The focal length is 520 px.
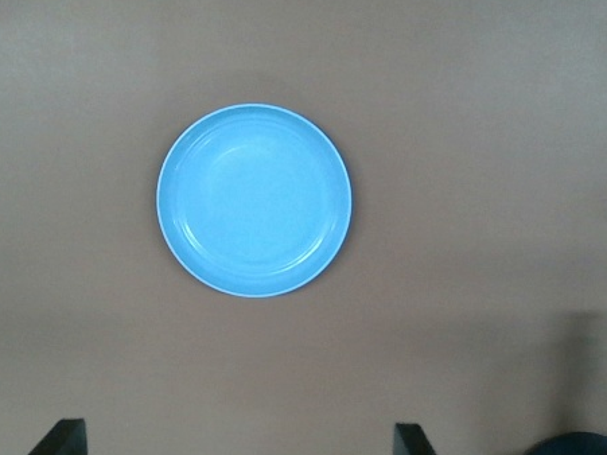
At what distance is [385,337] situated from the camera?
0.584 meters

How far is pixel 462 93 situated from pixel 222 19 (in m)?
0.251

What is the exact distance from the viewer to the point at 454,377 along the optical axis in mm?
595

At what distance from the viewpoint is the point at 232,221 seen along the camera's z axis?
551mm

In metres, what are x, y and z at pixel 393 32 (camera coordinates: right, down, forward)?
(0.088, -0.192, 0.524)

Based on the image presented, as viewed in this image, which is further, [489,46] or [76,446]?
[489,46]

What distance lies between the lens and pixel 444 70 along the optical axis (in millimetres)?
531

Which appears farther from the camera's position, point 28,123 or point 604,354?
point 604,354

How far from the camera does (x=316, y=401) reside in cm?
59.7

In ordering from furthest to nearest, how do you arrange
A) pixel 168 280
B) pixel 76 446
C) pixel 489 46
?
pixel 168 280 > pixel 489 46 > pixel 76 446

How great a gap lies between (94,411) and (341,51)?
489 mm

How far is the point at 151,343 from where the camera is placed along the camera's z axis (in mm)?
581

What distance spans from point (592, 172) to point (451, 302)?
197mm

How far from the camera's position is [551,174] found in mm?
553

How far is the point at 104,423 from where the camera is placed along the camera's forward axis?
0.599 metres

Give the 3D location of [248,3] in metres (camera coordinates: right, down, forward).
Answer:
(-0.055, -0.220, 0.516)

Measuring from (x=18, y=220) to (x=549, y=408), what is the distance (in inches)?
25.03

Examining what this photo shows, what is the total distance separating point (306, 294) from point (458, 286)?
166mm

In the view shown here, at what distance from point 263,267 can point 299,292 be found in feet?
0.164

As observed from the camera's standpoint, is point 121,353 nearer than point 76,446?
No

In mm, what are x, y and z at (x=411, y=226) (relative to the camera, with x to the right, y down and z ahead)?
(114, 0, 561)

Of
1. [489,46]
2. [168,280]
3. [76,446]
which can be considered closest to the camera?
[76,446]

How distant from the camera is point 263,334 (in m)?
0.581
